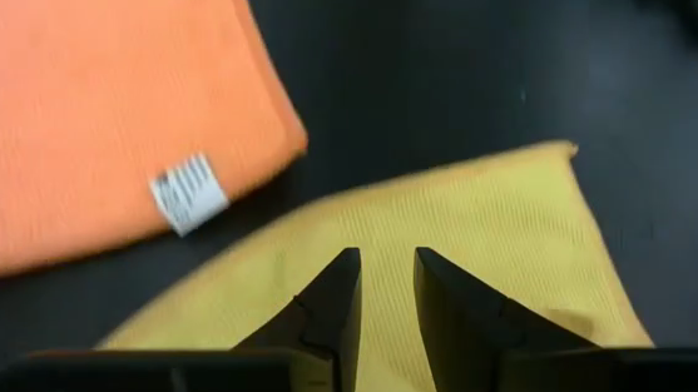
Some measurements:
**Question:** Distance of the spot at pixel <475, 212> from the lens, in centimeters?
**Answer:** Approx. 17.4 centimeters.

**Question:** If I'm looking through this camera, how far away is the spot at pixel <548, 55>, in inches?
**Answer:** Approx. 8.5 inches.

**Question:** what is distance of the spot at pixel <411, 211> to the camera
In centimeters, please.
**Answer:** Approx. 16.9 centimeters.

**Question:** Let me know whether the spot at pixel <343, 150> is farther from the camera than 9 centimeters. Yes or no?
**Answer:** Yes.

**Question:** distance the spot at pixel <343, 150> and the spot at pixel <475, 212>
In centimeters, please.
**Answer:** Approx. 6.2 centimeters.

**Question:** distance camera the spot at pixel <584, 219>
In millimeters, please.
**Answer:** Approx. 186 millimeters.

